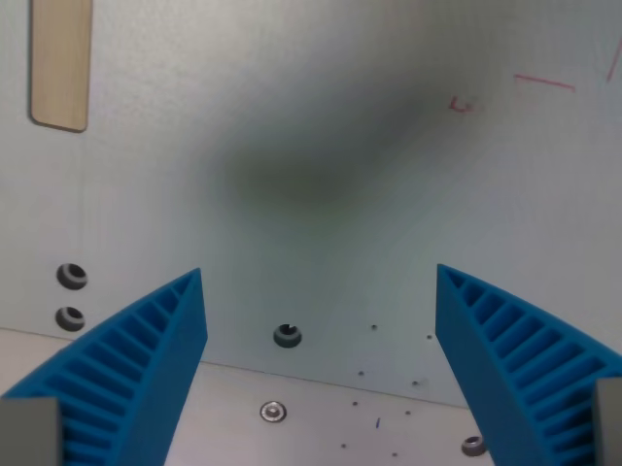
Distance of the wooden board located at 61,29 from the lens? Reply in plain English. The picture puts the wooden board located at 61,29 at a depth of 30.7 centimeters.
